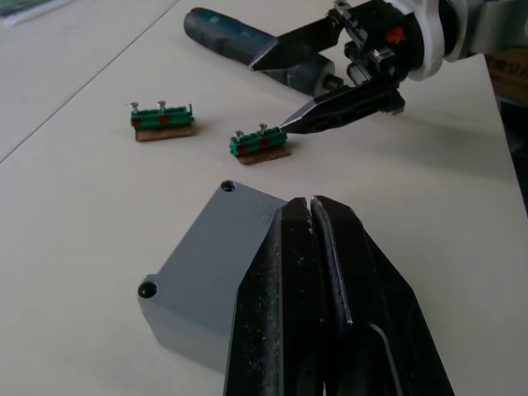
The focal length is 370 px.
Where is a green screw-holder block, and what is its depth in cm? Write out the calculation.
Position in the image: (173, 117)
Endpoints: (131, 122), (192, 114)
Apparent size = sqrt((192 - 131)**2 + (122 - 114)**2) = 62 px
Real size ~ 4.7 cm
Depth = focal length * real size / apparent size = 370 * 4.7 / 62 = 28.0 cm
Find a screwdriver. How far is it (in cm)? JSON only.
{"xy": [223, 35], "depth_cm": 35.1}
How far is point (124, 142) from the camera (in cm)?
28.7
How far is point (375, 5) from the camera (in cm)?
24.6
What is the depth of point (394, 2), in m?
0.246
